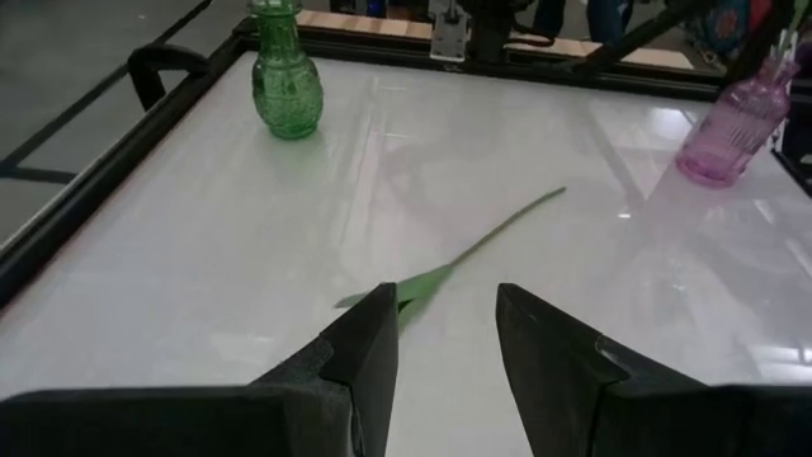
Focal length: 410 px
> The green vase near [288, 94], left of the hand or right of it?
Left, judging by the image.
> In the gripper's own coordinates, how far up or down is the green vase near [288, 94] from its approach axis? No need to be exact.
It's 5 cm up.
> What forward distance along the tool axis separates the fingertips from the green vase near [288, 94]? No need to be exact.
About 35 cm along the axis.
